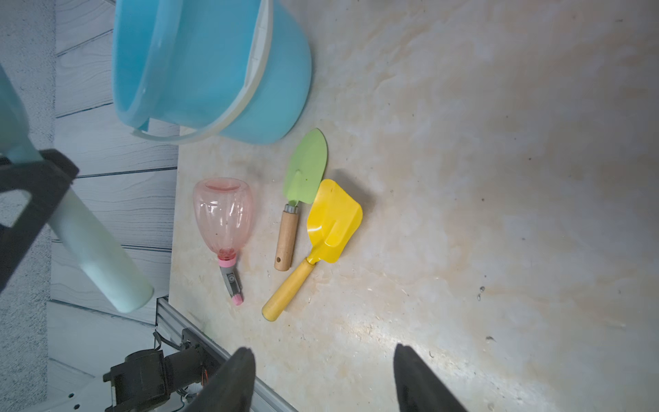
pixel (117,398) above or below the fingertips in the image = below
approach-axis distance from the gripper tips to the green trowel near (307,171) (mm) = 237
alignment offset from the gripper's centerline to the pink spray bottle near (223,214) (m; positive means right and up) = [-0.149, -0.056]
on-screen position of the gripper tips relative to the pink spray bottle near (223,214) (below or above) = below
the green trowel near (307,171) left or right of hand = left
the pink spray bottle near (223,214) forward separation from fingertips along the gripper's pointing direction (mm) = 236
